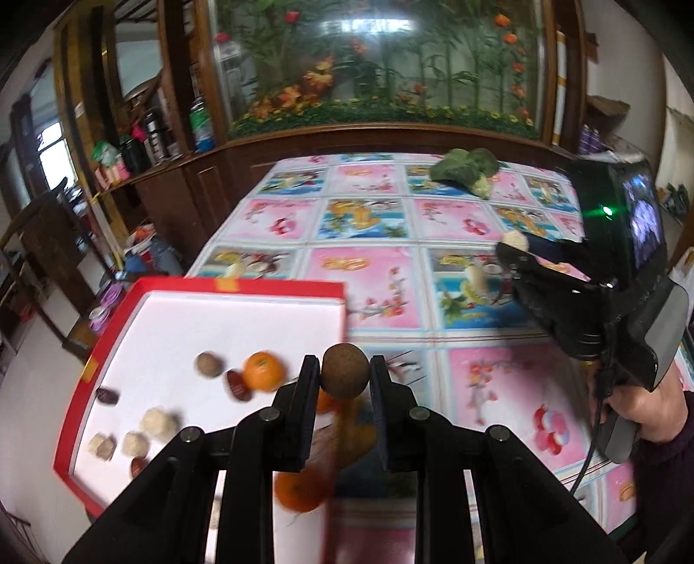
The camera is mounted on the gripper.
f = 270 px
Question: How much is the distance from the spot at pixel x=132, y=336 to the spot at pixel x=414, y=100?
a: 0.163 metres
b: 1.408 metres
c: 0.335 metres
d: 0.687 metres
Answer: b

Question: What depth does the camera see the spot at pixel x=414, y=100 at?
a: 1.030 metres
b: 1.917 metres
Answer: a

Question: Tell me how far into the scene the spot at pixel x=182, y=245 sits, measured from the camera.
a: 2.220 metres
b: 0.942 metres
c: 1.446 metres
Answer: c

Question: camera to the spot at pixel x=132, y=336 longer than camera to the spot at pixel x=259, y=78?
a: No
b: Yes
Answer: a

